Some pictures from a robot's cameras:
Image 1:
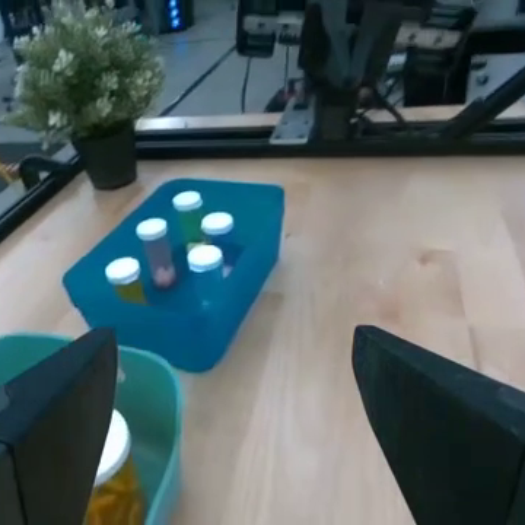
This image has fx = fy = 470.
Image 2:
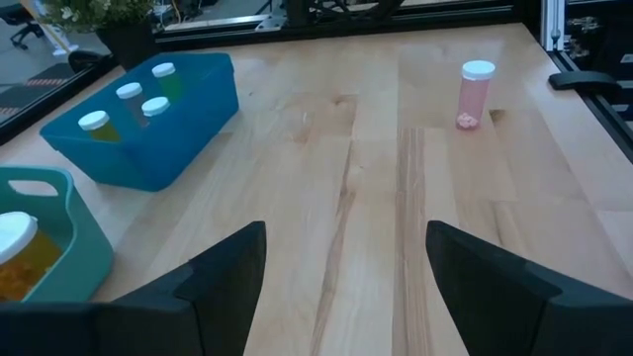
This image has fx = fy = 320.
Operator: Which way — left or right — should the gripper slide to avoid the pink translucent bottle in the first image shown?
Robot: right
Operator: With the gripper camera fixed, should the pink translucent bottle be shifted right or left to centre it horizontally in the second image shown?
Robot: left
